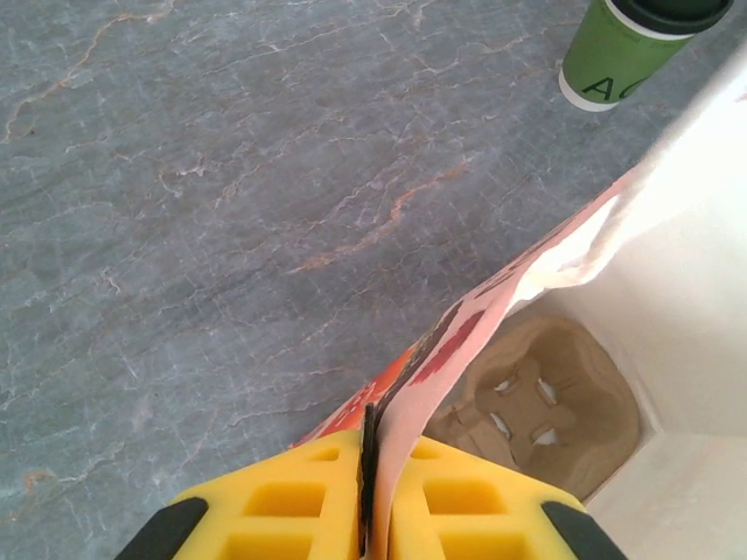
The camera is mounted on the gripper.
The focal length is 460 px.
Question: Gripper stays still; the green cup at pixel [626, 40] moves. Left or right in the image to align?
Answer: left

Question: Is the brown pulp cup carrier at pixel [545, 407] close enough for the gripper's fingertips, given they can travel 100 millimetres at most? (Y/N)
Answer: N

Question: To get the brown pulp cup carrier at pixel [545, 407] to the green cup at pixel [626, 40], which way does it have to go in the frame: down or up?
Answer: up

